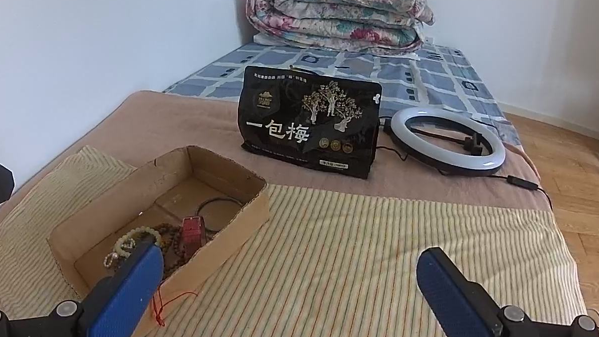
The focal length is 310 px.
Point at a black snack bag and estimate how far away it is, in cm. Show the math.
Position in the image: (294, 116)
Opposite edges: (301, 165), (315, 74)
Size in the image = sqrt((315 - 301)^2 + (165 - 74)^2) = 92 px
Real size ≈ 14.9 cm
Distance from the camera = focal length * real size / size in the image = 310 * 14.9 / 92 = 50.2 cm
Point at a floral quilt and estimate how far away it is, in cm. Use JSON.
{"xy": [335, 10], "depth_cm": 109.7}
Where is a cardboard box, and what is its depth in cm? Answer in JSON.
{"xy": [166, 191], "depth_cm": 44.4}
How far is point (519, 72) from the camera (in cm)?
132.3
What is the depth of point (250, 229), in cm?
37.3
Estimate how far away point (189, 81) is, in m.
0.91
